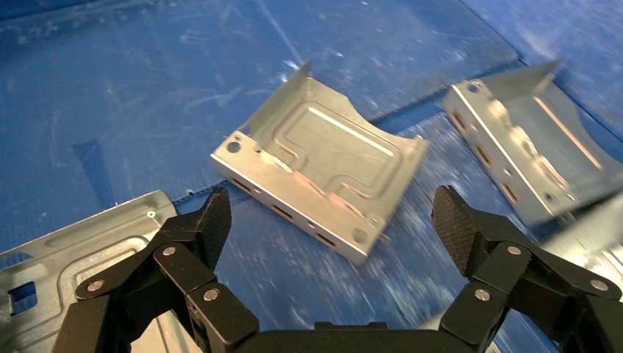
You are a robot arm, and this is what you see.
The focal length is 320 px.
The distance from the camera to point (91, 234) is 7.3 inches.
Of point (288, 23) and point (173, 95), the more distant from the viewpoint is point (288, 23).
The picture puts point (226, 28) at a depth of 11.5 inches.
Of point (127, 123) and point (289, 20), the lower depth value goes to point (127, 123).
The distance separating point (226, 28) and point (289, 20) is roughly 2.3 inches.
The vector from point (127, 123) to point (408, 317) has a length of 9.2 inches.
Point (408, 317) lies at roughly 7.2 inches from the camera.
